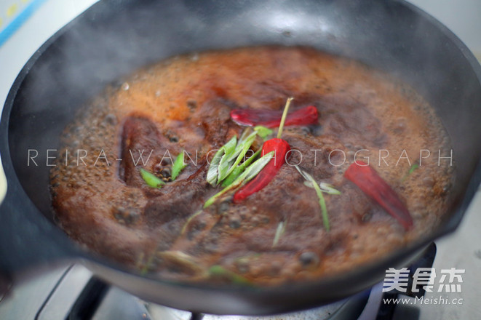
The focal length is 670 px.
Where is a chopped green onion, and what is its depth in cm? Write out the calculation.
Position in the image: (243, 177)
Endpoints: (204, 207), (273, 153)
Size in the image = sqrt((273 - 204)**2 + (207 - 153)**2) = 88 px
True size ~ 4.7 cm
Distance = focal length * true size / size in the image = 670 * 4.7 / 88 = 35.8 cm
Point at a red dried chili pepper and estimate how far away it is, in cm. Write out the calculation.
Position in the image: (274, 117)
Endpoints: (231, 118), (318, 116)
Size in the image = sqrt((318 - 231)**2 + (118 - 116)**2) = 87 px
True size ~ 5.1 cm
Distance = focal length * true size / size in the image = 670 * 5.1 / 87 = 39.3 cm
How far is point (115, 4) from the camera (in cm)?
41.4
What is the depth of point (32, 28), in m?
0.448
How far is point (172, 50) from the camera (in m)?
0.452
